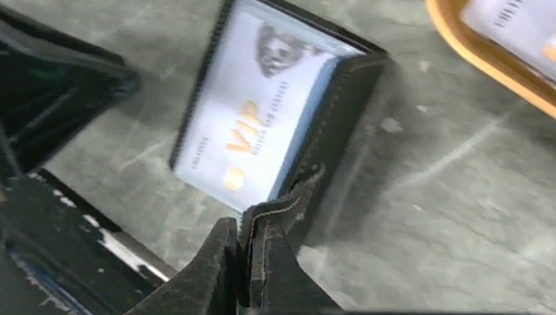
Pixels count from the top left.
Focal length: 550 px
Question: Estimate the camera's range to the spot at (x=546, y=180). Roughly is fine. Tell me briefly.
Answer: From the viewpoint of this photo, the spot at (x=546, y=180) is 218 mm away.

Question: I'd like the distance from the camera to the spot at (x=235, y=25). Roughly is fine. Tell me briefly.
Answer: The estimated depth of the spot at (x=235, y=25) from the camera is 256 mm.

Question: Could you estimate how far the spot at (x=341, y=208) is from the camera? Roughly is fine. Tell me briefly.
Answer: In this image, the depth of the spot at (x=341, y=208) is roughly 259 mm.

Question: Guess how far the spot at (x=518, y=38) is from the lens. Roughly is fine. Tell me briefly.
Answer: From the viewpoint of this photo, the spot at (x=518, y=38) is 191 mm away.

